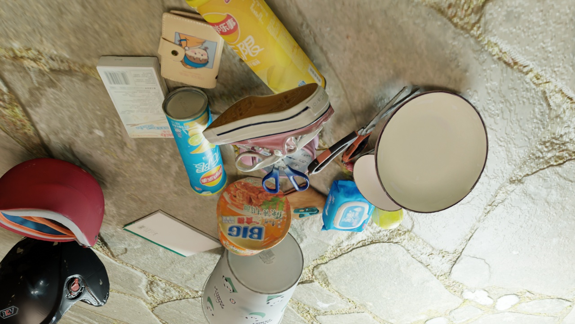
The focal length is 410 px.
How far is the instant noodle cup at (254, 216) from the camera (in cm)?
84.9
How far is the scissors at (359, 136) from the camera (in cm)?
66.6
